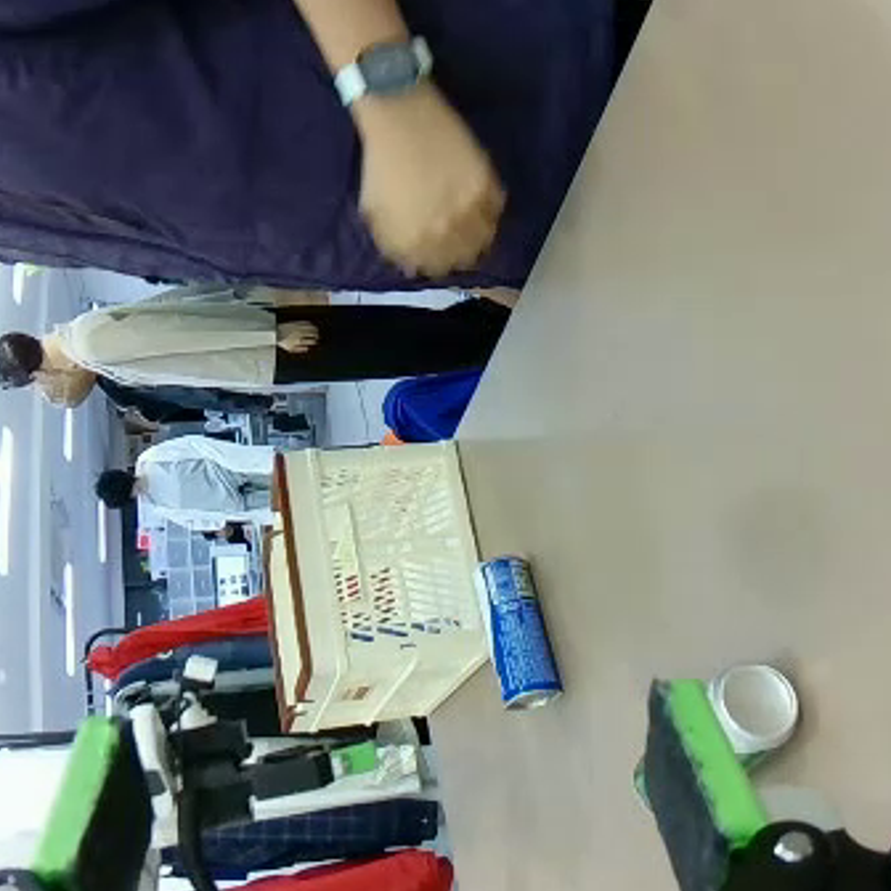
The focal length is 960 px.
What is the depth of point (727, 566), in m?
0.540
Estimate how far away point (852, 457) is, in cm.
42.5
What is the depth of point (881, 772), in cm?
40.1
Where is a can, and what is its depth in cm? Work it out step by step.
Pixel: (526, 666)
Edge pixels: (500, 556), (535, 706)
Size in pixels = sqrt((535 - 500)**2 + (706 - 556)**2) = 154 px
Real size ~ 14.0 cm
Distance = focal length * real size / size in pixels = 960 * 14.0 / 154 = 87.3 cm
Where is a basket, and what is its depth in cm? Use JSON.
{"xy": [377, 640], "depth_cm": 96.2}
